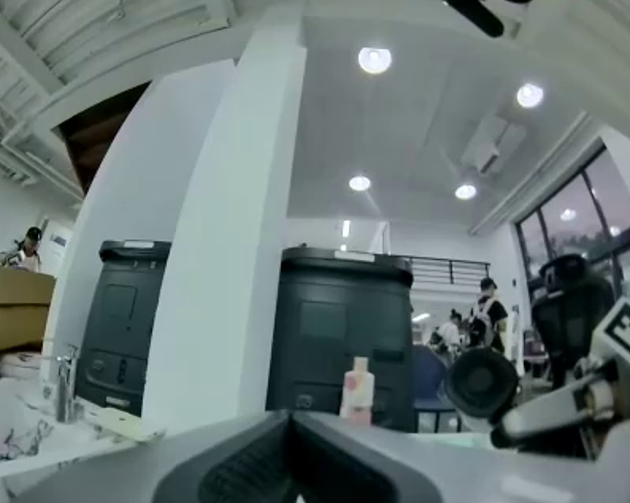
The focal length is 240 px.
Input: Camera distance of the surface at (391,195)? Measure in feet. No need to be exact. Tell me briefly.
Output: That's 22 feet.
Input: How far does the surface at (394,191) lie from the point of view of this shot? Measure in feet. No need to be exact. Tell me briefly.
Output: About 21 feet.
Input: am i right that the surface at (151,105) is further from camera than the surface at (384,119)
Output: Nope
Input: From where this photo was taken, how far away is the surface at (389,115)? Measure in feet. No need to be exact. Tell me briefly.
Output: It's 16 feet away.
